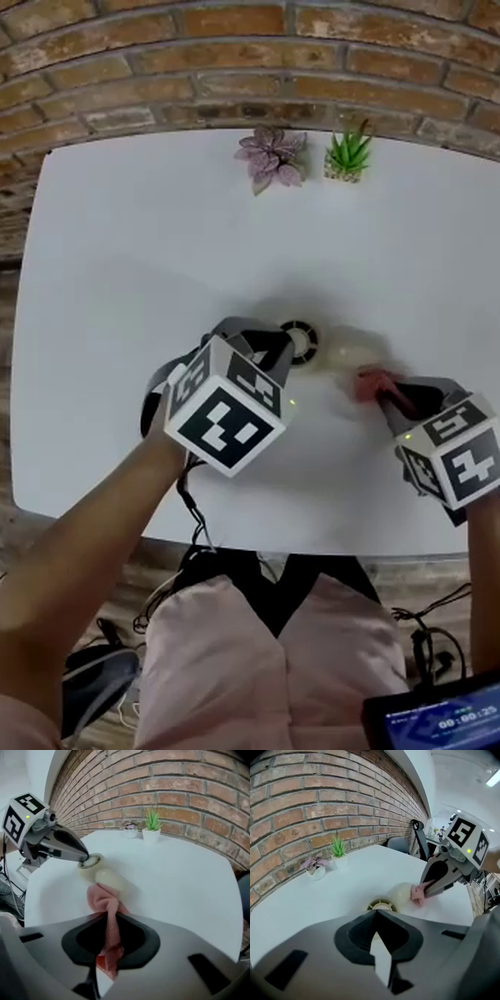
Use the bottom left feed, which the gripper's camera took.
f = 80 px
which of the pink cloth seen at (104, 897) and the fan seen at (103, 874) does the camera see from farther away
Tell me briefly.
the fan
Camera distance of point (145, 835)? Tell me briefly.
That's 255 millimetres.
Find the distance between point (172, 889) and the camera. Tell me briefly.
About 138 millimetres from the camera.
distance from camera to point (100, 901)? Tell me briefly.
The depth is 111 millimetres.
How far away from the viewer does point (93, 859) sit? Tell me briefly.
I'd say 161 millimetres.
